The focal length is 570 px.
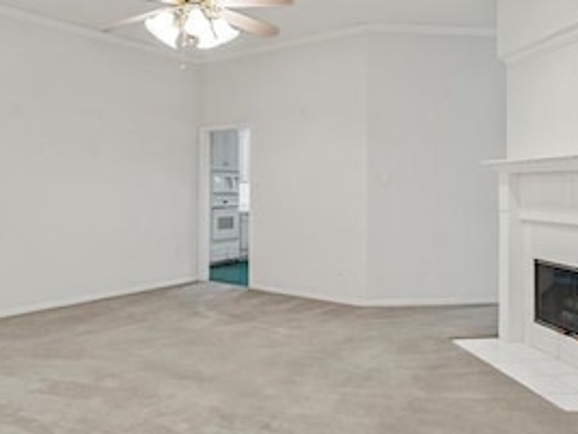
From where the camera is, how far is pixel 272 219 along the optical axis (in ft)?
22.0

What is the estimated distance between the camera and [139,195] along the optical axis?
6.67 m

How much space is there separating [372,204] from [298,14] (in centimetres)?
208

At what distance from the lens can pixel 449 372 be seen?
389 cm

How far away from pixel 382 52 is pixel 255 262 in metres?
2.83

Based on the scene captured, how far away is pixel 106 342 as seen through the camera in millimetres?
4547

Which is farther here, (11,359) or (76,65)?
(76,65)

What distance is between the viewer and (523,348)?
4434mm

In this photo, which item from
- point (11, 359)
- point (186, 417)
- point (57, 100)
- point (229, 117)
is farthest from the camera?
point (229, 117)

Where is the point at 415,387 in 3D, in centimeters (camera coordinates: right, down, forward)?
(77, 103, 360)

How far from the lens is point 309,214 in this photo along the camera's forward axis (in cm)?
643

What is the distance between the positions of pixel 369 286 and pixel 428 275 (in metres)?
0.64

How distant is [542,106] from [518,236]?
102cm

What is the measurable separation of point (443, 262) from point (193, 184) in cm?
327

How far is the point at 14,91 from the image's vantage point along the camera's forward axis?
17.5 ft

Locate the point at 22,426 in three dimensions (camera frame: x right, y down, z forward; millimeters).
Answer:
(-1386, 1073, 2950)

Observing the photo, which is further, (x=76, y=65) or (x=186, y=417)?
(x=76, y=65)

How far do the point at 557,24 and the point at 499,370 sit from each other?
2.44 m

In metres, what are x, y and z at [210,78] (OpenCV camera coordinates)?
(-1.04, -1.82, 7.26)

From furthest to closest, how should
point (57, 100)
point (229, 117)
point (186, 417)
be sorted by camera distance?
point (229, 117) > point (57, 100) > point (186, 417)

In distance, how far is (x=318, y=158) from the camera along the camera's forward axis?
6.35 meters

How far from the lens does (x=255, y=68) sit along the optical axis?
22.4 feet
